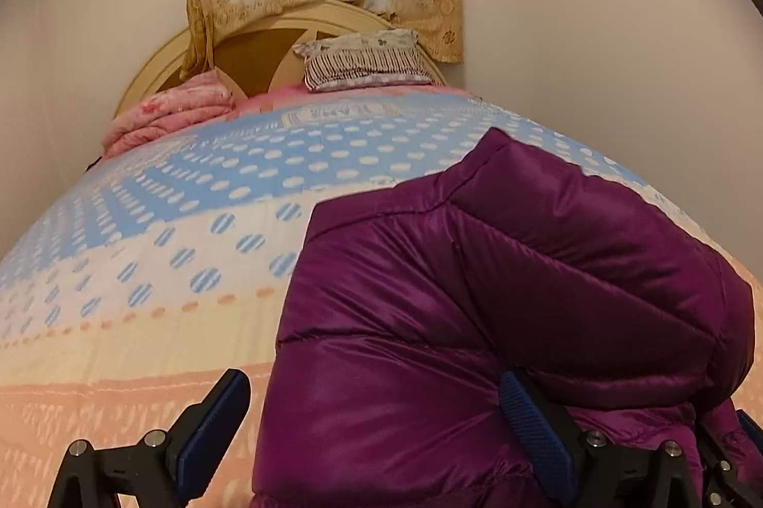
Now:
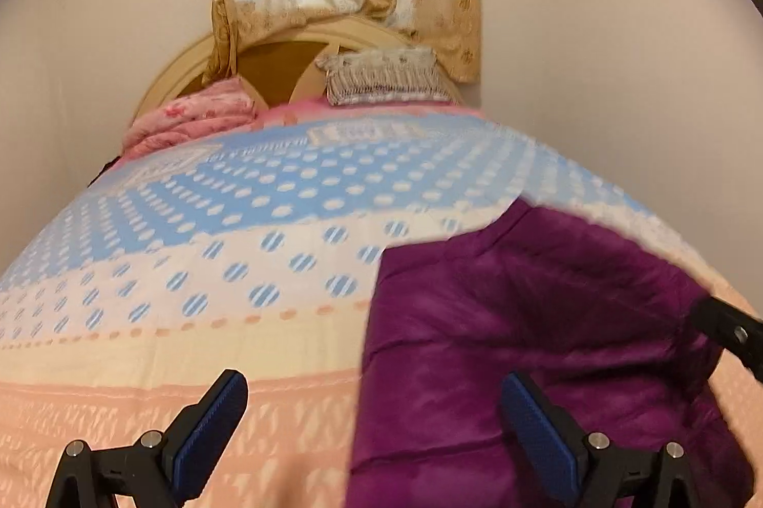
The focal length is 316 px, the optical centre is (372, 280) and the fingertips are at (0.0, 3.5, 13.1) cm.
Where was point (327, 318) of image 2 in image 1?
[266, 301]
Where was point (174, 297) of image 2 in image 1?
[123, 288]
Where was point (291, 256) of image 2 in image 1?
[240, 237]
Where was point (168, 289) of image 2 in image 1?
[119, 280]
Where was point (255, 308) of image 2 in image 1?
[195, 294]
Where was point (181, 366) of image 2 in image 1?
[120, 359]
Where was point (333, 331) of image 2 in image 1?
[269, 315]
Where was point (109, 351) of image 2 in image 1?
[61, 347]
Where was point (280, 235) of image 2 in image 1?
[231, 217]
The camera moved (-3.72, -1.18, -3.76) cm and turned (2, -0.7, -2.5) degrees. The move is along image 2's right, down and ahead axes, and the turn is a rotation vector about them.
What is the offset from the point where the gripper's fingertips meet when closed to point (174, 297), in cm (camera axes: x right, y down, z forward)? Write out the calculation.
In image 1: (123, 288)
Lens distortion: too large to triangulate
Estimated depth ≈ 27.4 cm
Right of the camera ≈ -20.0 cm
Down from the camera ≈ 1.7 cm
Offset = (right, down, depth) − fingertips = (-20.0, 1.7, 27.4) − (0.0, 3.5, 13.1) = (-20.0, -1.8, 14.3) cm
Is that point where the fingertips would close? no
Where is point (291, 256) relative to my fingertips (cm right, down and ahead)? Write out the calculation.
In image 1: (240, 237)
Lens distortion: too large to triangulate
Estimated depth ≈ 32.4 cm
Right of the camera ≈ -8.5 cm
Down from the camera ≈ -2.6 cm
Offset = (right, down, depth) − fingertips = (-8.5, -2.6, 32.4) − (0.0, 3.5, 13.1) = (-8.5, -6.1, 19.3) cm
Is that point where the fingertips would close? no
